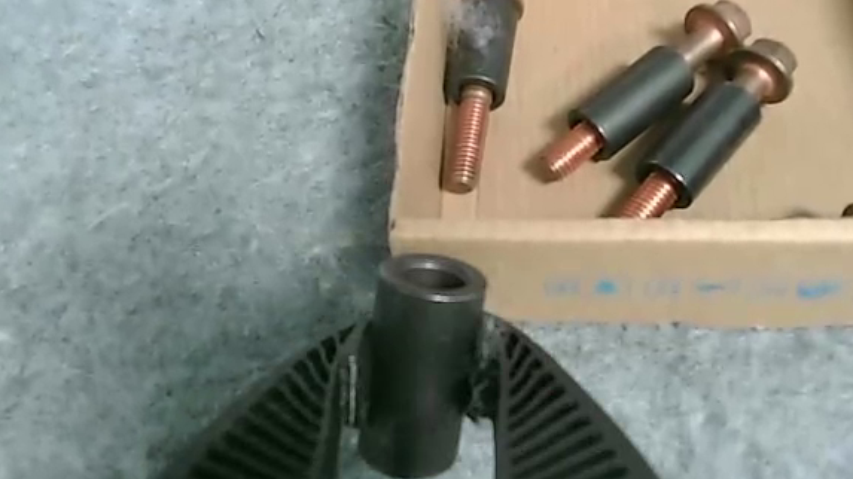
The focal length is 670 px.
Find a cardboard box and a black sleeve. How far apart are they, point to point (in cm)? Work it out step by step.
Cardboard box: at (631, 277), depth ≈ 14.3 cm
Black sleeve: at (419, 366), depth ≈ 11.5 cm
Difference in the image plane ≈ 4.6 cm
Depth difference = 14.3 - 11.5 = 2.8 cm
Distance = √(difference in the image plane² + depth difference²) = √(4.6² + 2.8²) = 5.4 cm
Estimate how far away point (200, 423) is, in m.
0.172
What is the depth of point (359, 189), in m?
0.200
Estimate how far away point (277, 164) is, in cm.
20.8
